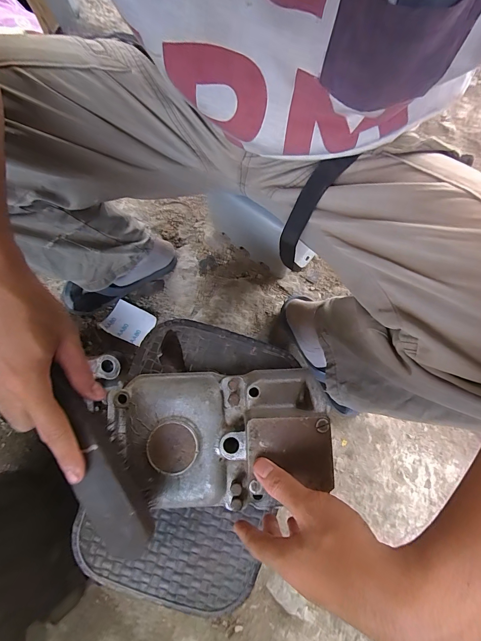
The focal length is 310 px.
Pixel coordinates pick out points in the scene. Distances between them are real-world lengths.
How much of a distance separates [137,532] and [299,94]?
1.276 ft

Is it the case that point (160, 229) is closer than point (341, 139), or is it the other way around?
point (341, 139)

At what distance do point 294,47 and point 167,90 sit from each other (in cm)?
16.9

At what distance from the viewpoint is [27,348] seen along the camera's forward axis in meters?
0.216

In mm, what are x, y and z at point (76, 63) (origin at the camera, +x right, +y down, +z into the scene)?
(-159, -249, 310)

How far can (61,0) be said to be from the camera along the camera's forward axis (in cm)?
71.2

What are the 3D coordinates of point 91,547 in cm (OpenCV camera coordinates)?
(-14.9, 22.7, 31.0)

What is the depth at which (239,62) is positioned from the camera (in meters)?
0.260

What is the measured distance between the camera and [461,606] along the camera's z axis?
13.7cm

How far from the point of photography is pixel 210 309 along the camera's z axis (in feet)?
2.176

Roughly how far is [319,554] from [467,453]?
57.0cm

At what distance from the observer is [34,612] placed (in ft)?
1.319

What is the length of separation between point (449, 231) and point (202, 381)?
25.8cm

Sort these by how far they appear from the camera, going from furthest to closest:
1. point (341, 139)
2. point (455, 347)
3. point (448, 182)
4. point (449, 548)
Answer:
point (341, 139) → point (448, 182) → point (455, 347) → point (449, 548)

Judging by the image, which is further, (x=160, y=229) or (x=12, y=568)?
(x=160, y=229)

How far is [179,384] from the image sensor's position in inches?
12.62

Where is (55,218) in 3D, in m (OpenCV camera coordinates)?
(-0.228, -0.126, 0.392)

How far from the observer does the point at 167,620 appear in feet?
1.754

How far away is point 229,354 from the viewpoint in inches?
13.72

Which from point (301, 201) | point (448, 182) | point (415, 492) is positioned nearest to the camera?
point (448, 182)

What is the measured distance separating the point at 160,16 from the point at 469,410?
1.276 ft

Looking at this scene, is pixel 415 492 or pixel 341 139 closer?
pixel 341 139

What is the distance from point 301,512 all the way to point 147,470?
0.506ft
